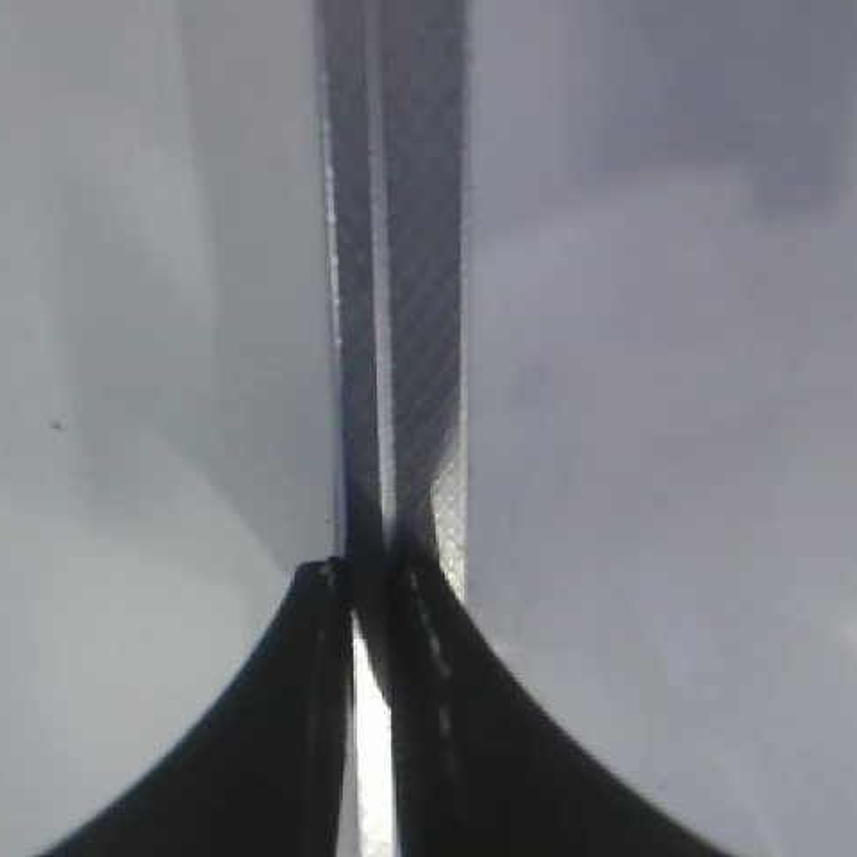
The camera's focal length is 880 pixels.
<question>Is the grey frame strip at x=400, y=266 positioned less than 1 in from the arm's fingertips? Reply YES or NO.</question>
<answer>NO</answer>
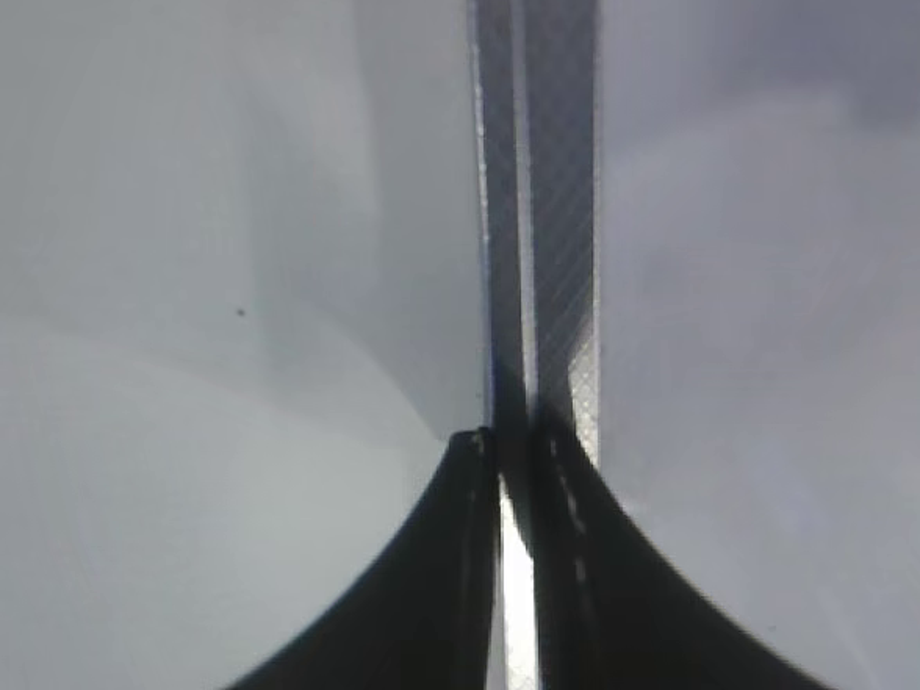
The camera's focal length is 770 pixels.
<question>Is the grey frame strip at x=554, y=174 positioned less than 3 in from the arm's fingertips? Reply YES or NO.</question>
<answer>YES</answer>
